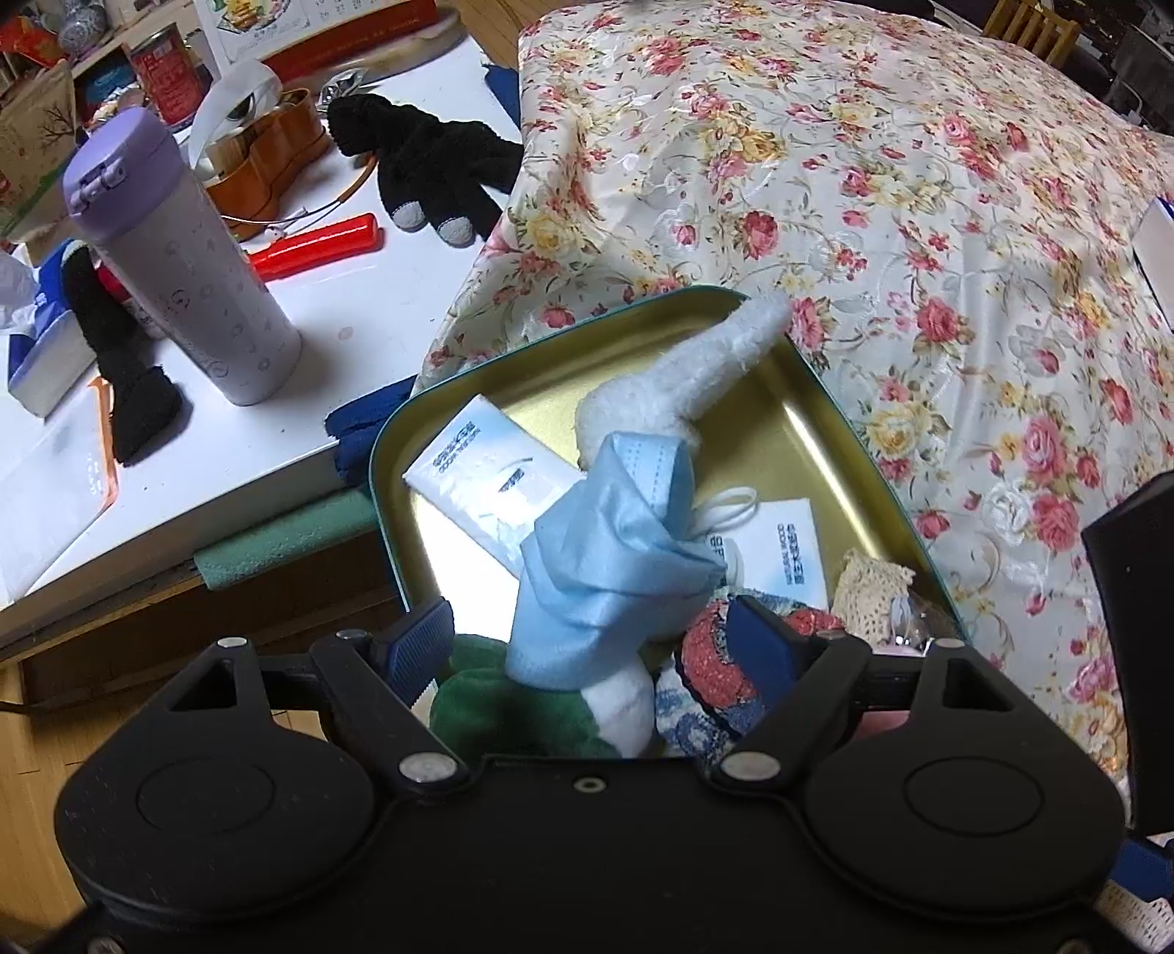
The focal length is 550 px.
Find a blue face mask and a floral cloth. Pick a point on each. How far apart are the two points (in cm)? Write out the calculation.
Blue face mask: at (613, 574), depth ≈ 14.4 cm
Floral cloth: at (943, 203), depth ≈ 22.1 cm
Offset across the image ≈ 25.0 cm
Depth offset = 22.1 - 14.4 = 7.7 cm
Straight-line distance = sqrt(offset across the image^2 + depth offset^2) = sqrt(25.0^2 + 7.7^2) = 26.2 cm
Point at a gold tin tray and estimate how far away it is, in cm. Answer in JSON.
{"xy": [776, 435], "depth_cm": 24.7}
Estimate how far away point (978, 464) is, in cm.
18.6
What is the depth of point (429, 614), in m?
0.122
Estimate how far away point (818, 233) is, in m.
0.230
